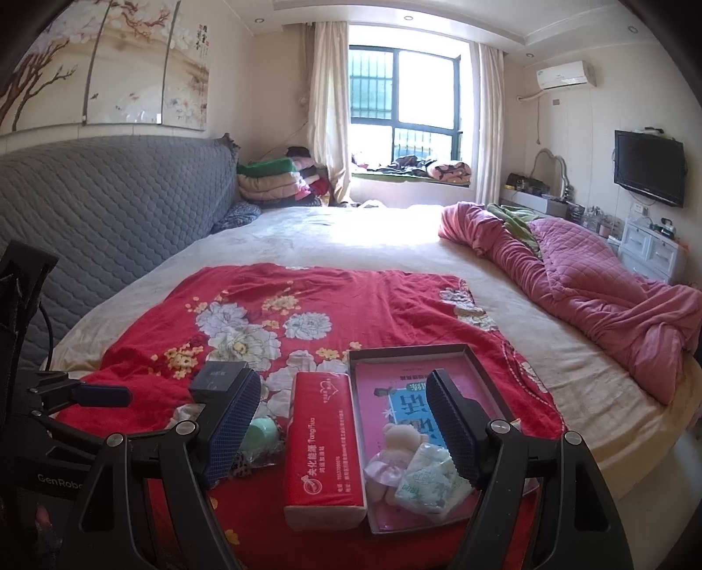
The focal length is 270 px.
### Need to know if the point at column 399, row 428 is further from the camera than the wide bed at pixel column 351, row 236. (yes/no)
no

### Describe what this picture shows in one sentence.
Two black grippers reach over a bed in a bright bedroom, where a red floral cloth holds a red pack, an open box and several small items.

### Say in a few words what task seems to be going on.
Sorting small items into a box.

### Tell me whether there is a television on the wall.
Yes, a black television is mounted on the right-hand wall.

